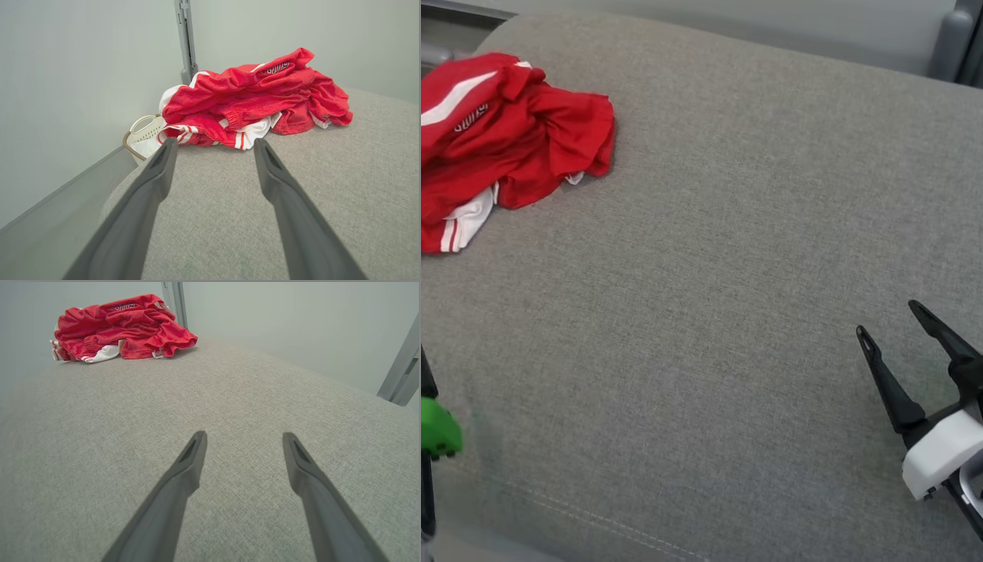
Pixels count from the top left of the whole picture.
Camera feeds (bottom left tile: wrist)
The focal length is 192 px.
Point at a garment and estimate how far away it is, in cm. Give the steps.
Position in the image: (121, 324)
Edge pixels: (121, 300), (124, 359)
Size in pixels = sqrt((124 - 121)^2 + (359 - 300)^2) = 59 px
Physical size ≈ 10.9 cm
Depth = focal length * physical size / size in pixels = 192 * 10.9 / 59 = 35.5 cm
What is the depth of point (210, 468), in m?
0.17
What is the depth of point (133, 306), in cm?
35.7
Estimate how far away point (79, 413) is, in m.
0.24
